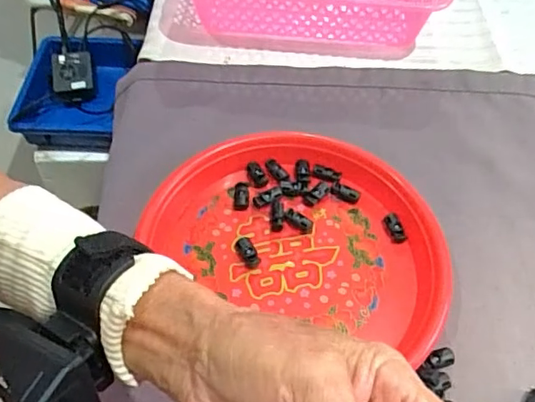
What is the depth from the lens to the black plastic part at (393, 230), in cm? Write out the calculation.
Edge pixels: (387, 214), (402, 243)
Physical size across the line of sight: about 2.9 cm
Size in the image = sqrt((402 - 387)^2 + (243 - 214)^2) = 33 px
Focal length: about 540 px
Distance = focal length * physical size / size in the image = 540 * 2.9 / 33 = 47.5 cm
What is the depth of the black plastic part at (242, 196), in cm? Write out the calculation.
Edge pixels: (241, 182), (241, 210)
Physical size across the line of sight: about 2.7 cm
Size in the image = 210 - 182 = 28 px
Distance = focal length * physical size / size in the image = 540 * 2.7 / 28 = 52.1 cm
